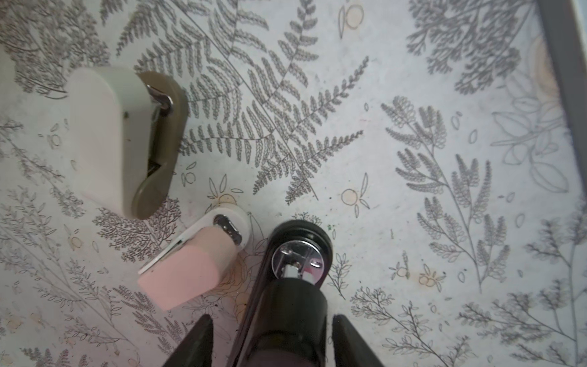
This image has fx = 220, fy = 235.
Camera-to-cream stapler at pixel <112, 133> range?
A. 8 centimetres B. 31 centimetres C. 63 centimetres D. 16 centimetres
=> A
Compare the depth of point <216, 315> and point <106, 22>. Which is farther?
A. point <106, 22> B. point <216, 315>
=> B
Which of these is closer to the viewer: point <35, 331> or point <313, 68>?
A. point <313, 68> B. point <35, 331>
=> A
